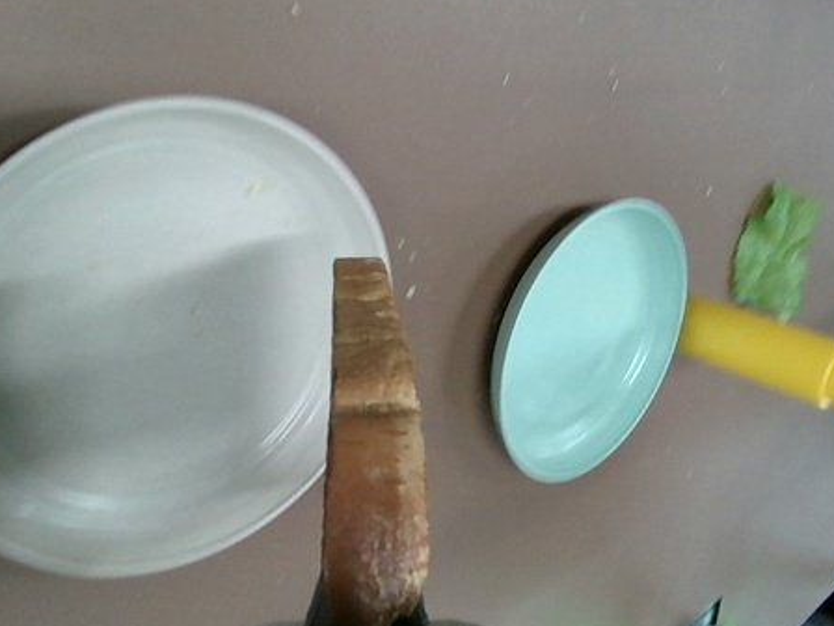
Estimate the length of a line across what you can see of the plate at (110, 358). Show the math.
True size ≈ 19.3 cm
Opposite edges: (57, 571), (201, 99)
Size in the image = √((201 - 57)² + (571 - 99)²) = 493 px
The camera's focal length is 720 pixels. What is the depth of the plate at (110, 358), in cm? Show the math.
Distance from the camera = focal length × true size / size in the image = 720 × 19.3 / 493 = 28.2 cm
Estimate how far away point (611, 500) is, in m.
0.633
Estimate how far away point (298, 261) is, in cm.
33.0
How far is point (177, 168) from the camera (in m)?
0.282
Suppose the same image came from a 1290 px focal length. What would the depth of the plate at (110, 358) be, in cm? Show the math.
Distance from the camera = focal length × true size / size in the image = 1290 × 19.3 / 493 = 50.5 cm
